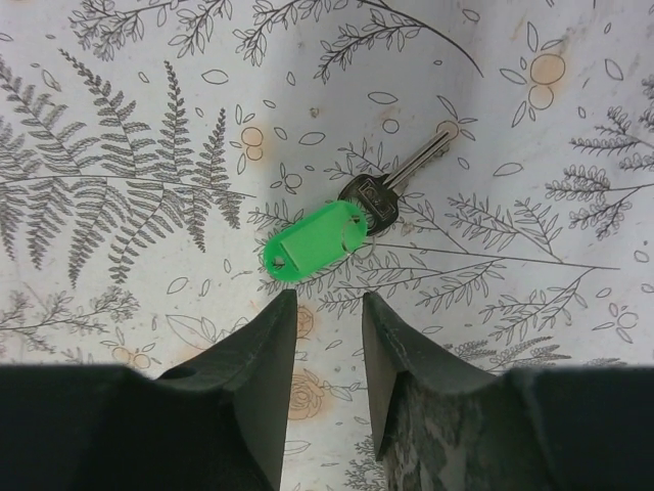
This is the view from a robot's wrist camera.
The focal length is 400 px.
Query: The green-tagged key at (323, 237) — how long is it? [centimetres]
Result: 4.9 centimetres.
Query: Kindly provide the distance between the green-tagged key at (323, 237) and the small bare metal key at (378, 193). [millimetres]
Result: About 29 millimetres apart.
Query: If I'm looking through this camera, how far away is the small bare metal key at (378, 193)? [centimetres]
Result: It's roughly 16.4 centimetres from the lens.
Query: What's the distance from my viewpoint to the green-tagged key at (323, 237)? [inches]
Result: 6.5 inches, roughly.
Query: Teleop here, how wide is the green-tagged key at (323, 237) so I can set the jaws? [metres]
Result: Just about 0.021 metres.
